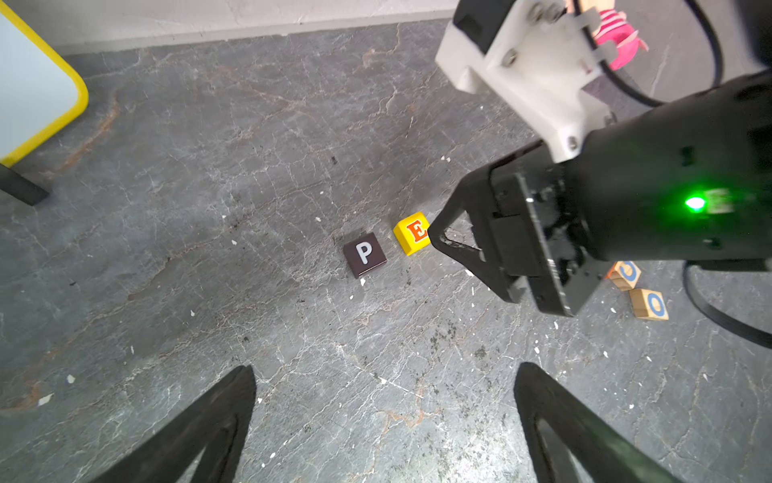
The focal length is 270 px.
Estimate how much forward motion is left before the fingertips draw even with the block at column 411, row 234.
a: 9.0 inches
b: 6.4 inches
b: 6.4 inches

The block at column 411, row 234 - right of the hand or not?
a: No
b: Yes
b: Yes

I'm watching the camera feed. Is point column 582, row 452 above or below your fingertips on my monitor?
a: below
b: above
a: below

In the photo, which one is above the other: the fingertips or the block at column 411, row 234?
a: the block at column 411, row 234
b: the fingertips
a: the block at column 411, row 234

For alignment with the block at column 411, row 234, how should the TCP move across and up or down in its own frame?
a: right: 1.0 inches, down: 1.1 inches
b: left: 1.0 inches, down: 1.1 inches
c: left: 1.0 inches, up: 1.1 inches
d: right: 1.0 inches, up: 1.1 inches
a: right: 1.0 inches, down: 1.1 inches

